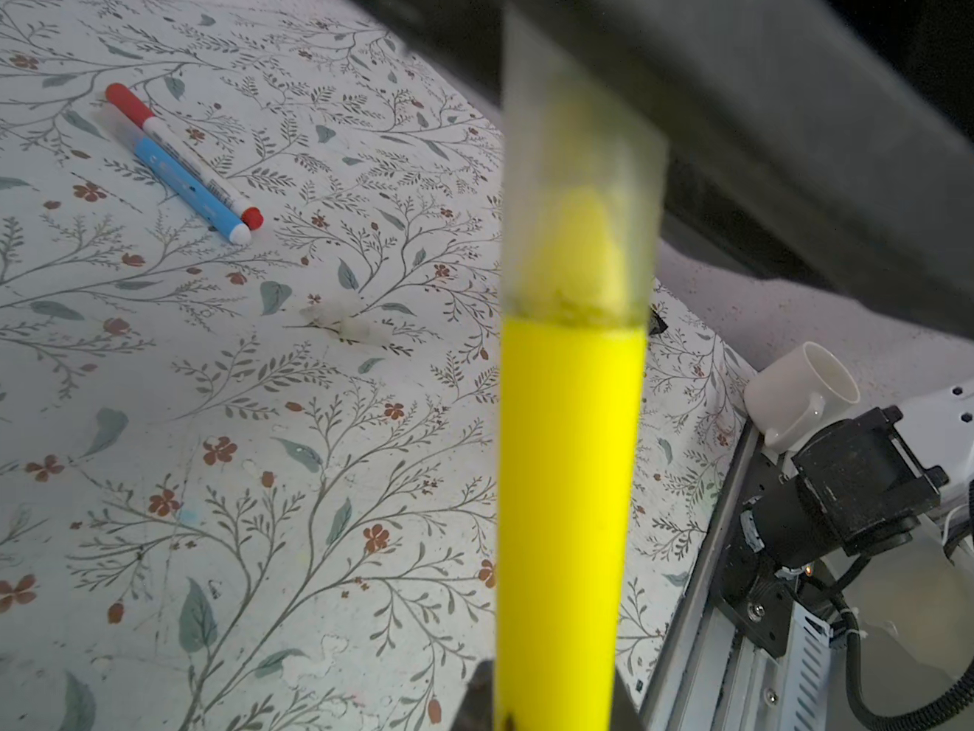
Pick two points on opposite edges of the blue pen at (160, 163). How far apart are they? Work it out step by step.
True size: about 14.8 cm
Edge pixels: (106, 114), (248, 243)
Size in pixels = sqrt((248 - 106)^2 + (243 - 114)^2) = 192 px
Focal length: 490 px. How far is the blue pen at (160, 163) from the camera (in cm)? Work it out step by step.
Distance = focal length * true size / size in pixels = 490 * 14.8 / 192 = 37.8 cm
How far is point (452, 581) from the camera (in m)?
0.30
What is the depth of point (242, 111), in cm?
44.7
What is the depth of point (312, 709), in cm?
23.2
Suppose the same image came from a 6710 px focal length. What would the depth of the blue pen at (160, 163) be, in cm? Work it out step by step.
Distance = focal length * true size / size in pixels = 6710 * 14.8 / 192 = 517.2 cm
